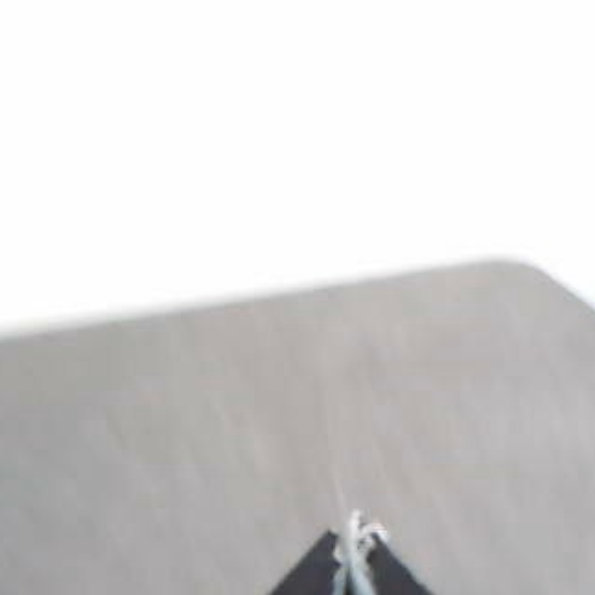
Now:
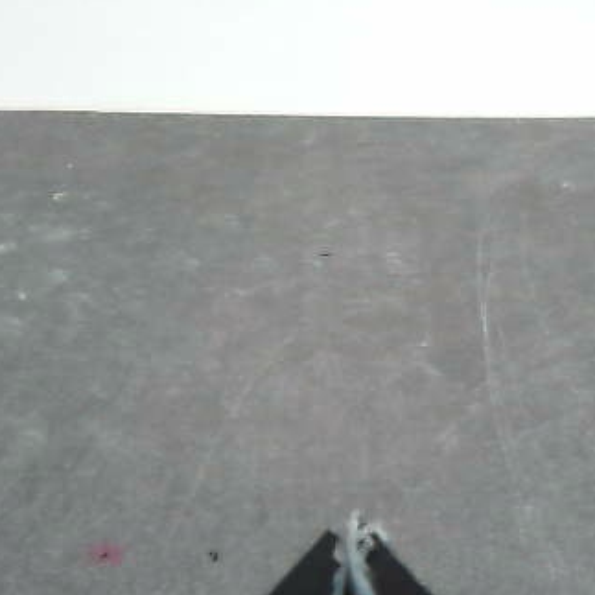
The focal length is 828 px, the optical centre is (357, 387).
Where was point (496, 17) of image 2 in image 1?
[330, 191]
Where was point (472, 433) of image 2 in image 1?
out of view
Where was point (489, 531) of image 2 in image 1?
out of view
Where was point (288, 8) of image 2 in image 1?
[142, 211]
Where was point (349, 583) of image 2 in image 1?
on the gripper
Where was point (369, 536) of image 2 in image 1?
on the gripper
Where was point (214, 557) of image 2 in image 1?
out of view
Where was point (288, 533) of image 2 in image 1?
out of view
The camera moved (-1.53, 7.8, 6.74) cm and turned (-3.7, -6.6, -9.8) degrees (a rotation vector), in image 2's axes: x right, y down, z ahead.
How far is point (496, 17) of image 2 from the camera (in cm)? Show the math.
In image 1: (330, 191)
Lens distortion: small
Corrected for the turn = (330, 191) rotated by (3.7, 6.6, 9.8) degrees = (465, 139)
Shift in y = 139 - 17 = 122 px
Pixels from centre = 139 - 387 = -248 px
Depth = (focal length * move down - pixels from centre * move ahead) / shift = (828 * 7.8 - (-248) * 6.74) / 122 = (6458.4 - (-1671.52)) / 122 = 8129.92 / 122 = 66.6 cm
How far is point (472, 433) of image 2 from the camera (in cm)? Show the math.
In image 1: out of view, so can't triangulate
Estimated depth ≈ 35.9 cm
